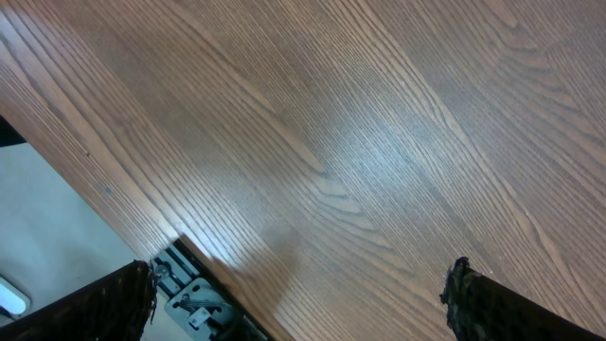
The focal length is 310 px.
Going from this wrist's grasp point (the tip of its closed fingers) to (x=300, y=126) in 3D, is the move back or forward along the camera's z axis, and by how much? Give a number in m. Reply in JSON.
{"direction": "forward", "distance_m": 0.285}

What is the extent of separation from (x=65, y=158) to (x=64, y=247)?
0.124 m

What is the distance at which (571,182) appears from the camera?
38.4 centimetres

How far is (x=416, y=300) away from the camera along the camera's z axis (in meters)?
0.412

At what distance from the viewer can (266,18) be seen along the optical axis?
0.362m

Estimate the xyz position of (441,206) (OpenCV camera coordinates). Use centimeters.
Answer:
(17.5, 4.6, 39.2)

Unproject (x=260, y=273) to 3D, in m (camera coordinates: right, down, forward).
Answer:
(-0.058, 0.136, 0.410)

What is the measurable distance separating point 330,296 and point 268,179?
180 mm

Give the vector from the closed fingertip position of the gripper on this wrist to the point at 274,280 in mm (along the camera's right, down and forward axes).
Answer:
(-39, 113, 316)

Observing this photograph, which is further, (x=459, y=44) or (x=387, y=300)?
(x=387, y=300)

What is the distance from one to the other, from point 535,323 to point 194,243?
39.8 cm

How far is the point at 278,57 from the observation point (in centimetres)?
36.8

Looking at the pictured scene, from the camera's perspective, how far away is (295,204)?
0.395 m

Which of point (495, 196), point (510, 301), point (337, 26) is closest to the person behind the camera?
point (510, 301)

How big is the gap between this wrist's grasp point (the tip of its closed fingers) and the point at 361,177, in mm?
302

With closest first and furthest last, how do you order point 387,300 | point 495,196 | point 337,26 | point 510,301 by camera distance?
point 510,301 < point 337,26 < point 495,196 < point 387,300

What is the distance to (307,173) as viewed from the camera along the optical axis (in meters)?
0.388

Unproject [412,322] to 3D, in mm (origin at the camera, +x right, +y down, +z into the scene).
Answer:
(148, 206, 417)

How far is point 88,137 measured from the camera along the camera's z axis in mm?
386

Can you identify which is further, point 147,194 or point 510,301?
point 147,194

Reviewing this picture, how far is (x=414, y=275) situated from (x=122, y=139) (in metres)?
0.416

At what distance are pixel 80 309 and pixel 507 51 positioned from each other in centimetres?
44.8

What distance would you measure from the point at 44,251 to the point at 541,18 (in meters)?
0.699

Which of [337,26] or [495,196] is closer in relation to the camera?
[337,26]

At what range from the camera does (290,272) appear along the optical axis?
0.410m

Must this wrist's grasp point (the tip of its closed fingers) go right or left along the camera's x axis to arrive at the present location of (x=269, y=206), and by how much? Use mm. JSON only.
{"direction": "left", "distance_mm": 44}

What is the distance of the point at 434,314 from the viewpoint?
0.415 metres
